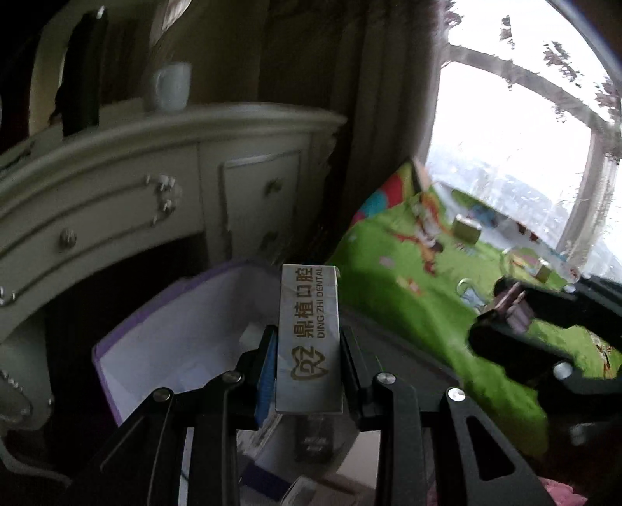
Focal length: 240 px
The white mug has a depth from the camera of 9.9 inches.
Side to side, the width of the slim grey dental box is about 1.2 inches.
From where the picture was taken, the green cartoon play mat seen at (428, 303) is about 10.4 inches away.
Relative to the camera, the slim grey dental box sits at a depth of 4.4 inches.
The range from the camera to the white dresser is 11.2 inches.
